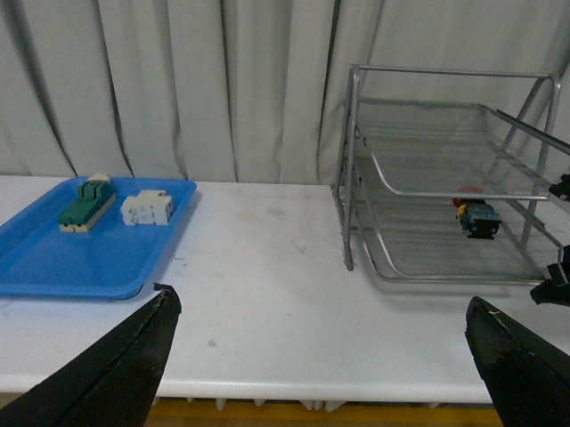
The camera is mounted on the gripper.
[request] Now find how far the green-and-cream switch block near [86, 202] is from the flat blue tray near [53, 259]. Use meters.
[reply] 0.139 meters
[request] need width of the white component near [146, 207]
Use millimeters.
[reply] 87 millimeters
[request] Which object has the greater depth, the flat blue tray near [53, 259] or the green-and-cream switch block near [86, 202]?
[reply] The green-and-cream switch block
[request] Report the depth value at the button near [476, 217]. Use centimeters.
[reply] 51.8 centimeters
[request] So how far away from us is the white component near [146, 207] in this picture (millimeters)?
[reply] 611 millimeters
